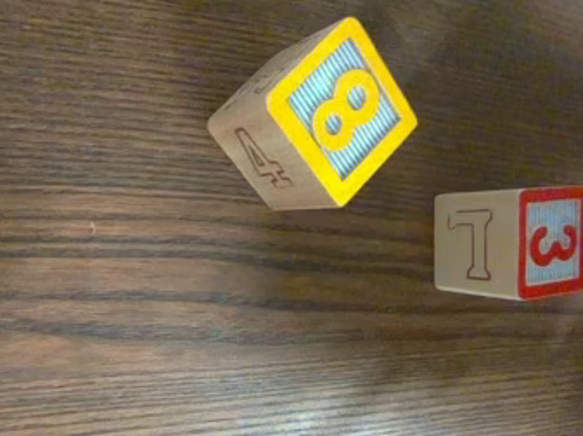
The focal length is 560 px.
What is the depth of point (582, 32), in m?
0.197
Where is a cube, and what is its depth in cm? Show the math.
Position in the image: (511, 237)
Endpoints: (512, 191), (512, 298)
Span in the image = 298 − 191 = 107 px
Physical span ≈ 2.9 cm
Depth = focal length × physical span / span in the image = 560 × 2.9 / 107 = 15.2 cm
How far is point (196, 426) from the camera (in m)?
0.151
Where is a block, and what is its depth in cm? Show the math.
Position in the image: (310, 125)
Endpoints: (248, 178), (386, 68)
Span in the image = √((386 − 248)² + (178 − 68)²) = 176 px
Physical span ≈ 4.1 cm
Depth = focal length × physical span / span in the image = 560 × 4.1 / 176 = 13.0 cm
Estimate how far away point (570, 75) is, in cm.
19.6
